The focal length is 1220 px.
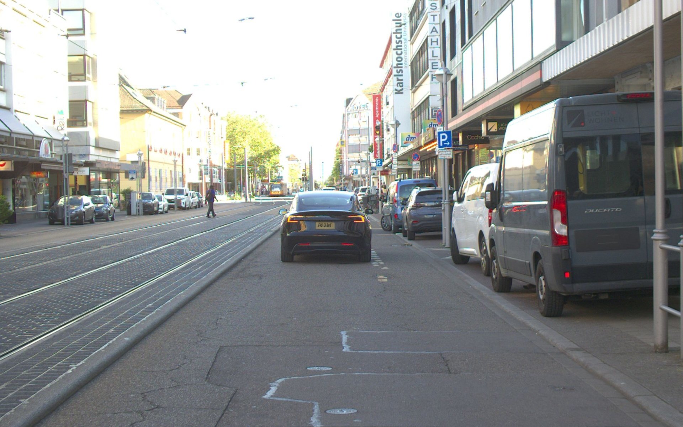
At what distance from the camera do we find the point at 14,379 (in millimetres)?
9137

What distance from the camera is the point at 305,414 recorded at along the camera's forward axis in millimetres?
8304

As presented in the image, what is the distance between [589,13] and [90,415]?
24.6 m

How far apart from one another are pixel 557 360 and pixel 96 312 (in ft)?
19.3

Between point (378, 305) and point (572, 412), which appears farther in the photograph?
point (378, 305)

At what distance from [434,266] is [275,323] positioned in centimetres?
947

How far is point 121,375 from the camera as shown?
31.9 feet

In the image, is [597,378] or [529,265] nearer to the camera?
[597,378]

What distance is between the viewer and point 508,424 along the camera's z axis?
794 centimetres

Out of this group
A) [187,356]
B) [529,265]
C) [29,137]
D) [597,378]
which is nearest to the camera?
[597,378]

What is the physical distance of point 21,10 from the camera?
2555 inches

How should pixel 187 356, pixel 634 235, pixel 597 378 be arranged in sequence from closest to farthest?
pixel 597 378, pixel 187 356, pixel 634 235

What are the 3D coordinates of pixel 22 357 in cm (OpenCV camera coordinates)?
(-269, 125, 1034)

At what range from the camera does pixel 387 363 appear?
10.7 m

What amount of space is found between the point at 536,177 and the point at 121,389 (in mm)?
6841

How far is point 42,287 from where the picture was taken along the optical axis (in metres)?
18.2

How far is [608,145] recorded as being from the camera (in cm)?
1600

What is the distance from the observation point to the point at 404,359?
35.5 ft

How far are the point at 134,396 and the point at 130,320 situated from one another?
439cm

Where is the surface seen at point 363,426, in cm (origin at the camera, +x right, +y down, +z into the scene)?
(15, 139, 782)

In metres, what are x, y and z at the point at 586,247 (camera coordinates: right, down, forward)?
(2.64, 0.41, 12.99)

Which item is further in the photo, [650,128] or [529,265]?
[529,265]

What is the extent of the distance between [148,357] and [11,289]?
298 inches
